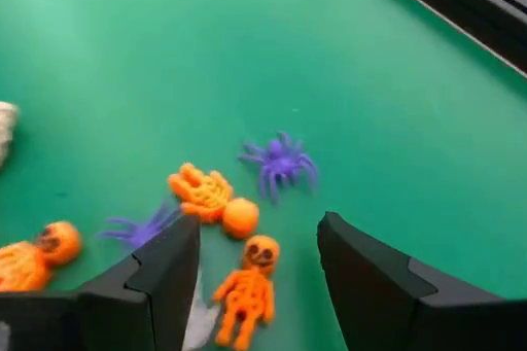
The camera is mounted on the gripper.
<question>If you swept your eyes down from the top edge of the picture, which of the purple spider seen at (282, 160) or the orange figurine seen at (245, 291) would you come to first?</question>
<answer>the purple spider</answer>
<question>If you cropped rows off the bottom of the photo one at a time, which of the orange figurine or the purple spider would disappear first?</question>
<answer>the orange figurine</answer>
